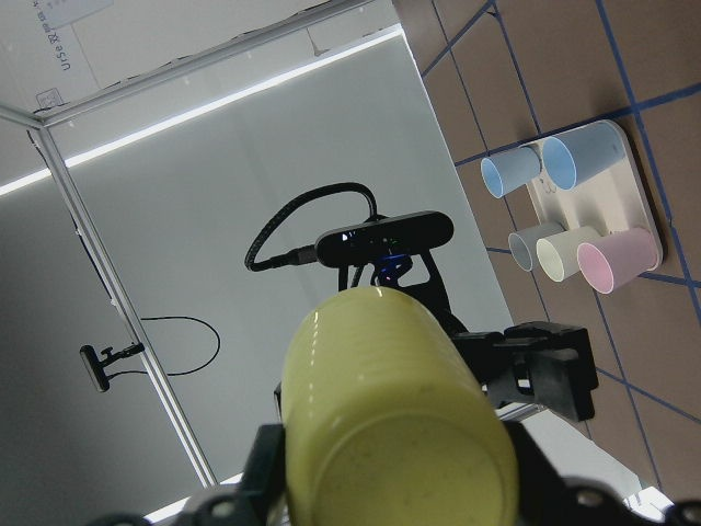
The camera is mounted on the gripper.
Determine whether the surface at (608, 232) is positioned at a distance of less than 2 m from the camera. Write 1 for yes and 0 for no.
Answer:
1
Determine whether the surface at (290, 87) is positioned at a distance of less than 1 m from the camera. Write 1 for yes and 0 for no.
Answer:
0
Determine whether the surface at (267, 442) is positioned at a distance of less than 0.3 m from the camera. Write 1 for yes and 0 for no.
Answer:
1
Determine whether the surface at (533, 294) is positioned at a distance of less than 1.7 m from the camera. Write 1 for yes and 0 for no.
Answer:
1
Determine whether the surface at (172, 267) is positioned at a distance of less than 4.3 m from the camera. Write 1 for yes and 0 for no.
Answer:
1
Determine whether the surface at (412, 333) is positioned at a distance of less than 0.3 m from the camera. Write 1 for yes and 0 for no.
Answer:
1
